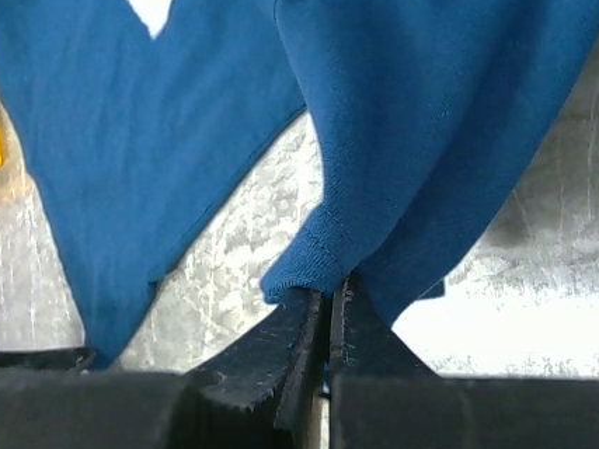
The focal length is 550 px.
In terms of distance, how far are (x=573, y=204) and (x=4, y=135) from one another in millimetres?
622

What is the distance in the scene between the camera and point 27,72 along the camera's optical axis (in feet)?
1.834

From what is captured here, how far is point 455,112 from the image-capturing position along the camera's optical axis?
0.571 ft

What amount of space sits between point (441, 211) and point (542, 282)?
2.55 inches

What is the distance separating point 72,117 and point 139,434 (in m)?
0.508

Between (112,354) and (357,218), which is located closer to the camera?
(357,218)

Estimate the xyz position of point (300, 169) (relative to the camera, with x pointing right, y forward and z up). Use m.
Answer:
(0.001, 0.293, 0.029)

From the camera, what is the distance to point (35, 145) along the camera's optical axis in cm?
56.8

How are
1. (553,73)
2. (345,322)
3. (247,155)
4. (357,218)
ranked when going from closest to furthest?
(345,322) → (357,218) → (553,73) → (247,155)

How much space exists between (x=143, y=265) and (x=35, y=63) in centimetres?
25.1

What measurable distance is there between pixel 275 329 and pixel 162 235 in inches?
12.65

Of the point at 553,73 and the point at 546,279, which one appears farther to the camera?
the point at 546,279

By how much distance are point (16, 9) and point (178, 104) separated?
29.6 centimetres

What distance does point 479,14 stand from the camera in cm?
18.5

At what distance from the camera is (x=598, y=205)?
184 mm

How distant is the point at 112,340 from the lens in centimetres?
49.1

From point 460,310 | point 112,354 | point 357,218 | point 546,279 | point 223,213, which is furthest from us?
point 112,354

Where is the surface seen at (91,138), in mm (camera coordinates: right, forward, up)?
(-171, 470, 72)

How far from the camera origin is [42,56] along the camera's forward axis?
52.6 centimetres

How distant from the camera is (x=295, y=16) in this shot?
9.03 inches

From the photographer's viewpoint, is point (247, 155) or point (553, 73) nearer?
point (553, 73)

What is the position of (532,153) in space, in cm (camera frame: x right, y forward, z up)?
(8.0, 18.2, 2.4)

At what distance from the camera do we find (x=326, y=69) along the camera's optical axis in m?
0.197
